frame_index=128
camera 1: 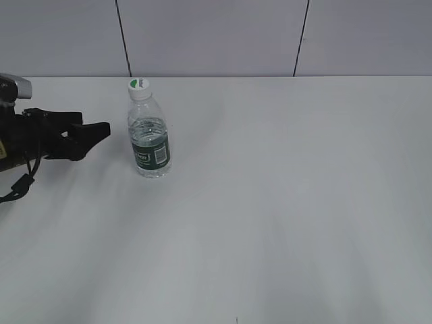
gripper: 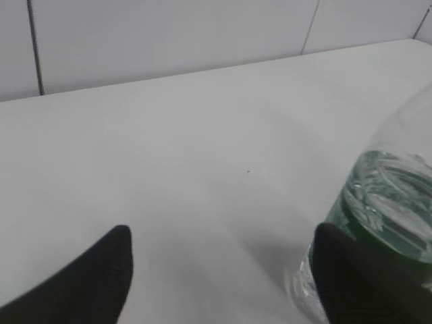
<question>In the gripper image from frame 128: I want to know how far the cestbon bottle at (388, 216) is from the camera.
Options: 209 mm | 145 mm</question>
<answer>145 mm</answer>
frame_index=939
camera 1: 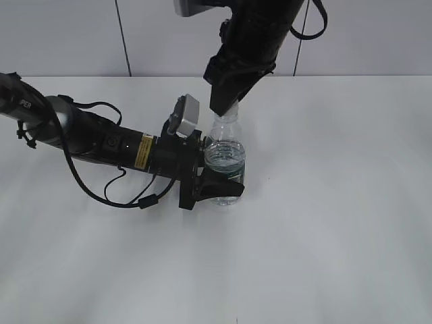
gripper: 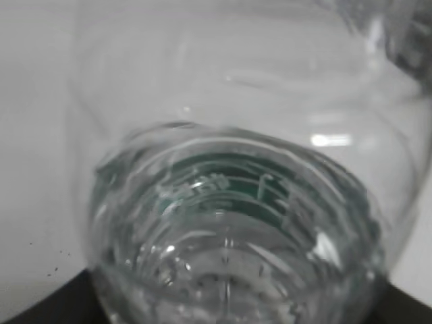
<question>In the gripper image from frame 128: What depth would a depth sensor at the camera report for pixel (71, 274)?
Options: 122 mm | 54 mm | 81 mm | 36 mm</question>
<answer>81 mm</answer>
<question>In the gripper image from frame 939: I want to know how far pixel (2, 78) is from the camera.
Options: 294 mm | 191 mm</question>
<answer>294 mm</answer>
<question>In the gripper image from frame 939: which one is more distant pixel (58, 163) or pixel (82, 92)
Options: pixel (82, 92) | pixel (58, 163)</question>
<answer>pixel (82, 92)</answer>
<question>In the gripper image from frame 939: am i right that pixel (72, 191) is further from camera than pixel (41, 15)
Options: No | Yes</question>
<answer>No</answer>
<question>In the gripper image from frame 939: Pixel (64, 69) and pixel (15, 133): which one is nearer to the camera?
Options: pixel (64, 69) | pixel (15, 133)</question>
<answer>pixel (15, 133)</answer>
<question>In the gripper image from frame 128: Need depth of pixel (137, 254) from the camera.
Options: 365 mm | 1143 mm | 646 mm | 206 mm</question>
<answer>206 mm</answer>
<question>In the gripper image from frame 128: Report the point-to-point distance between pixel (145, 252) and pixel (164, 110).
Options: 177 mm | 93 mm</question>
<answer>177 mm</answer>
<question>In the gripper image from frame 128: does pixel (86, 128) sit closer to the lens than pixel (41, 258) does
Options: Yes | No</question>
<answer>No</answer>
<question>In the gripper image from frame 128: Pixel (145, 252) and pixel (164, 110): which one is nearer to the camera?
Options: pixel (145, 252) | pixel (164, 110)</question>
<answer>pixel (145, 252)</answer>
